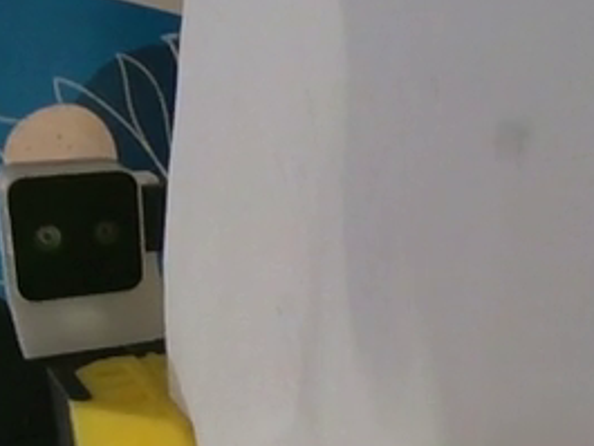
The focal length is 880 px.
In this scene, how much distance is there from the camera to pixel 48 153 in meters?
0.805

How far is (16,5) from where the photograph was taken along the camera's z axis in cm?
82.3

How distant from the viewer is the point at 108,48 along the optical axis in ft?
2.678

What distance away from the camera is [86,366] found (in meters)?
0.266

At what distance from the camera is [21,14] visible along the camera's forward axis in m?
0.822

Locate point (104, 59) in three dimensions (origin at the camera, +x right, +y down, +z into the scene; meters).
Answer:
(-0.168, -0.142, 0.815)

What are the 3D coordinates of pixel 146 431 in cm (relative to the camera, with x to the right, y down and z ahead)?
(-3.8, 5.4, 22.5)

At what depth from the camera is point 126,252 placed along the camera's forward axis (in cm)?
29.7

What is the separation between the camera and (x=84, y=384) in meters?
0.250

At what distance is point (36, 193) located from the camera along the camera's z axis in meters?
0.282

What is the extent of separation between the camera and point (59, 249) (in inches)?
11.32
